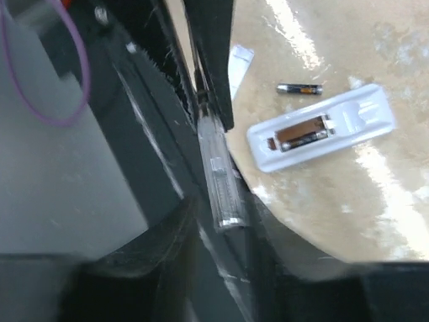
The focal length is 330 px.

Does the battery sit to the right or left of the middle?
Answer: right
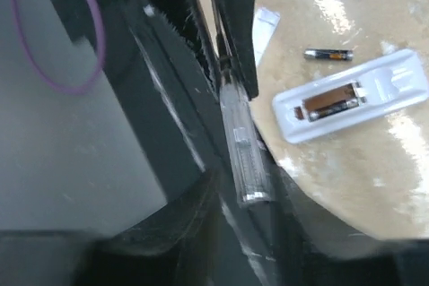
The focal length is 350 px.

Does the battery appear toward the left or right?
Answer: right
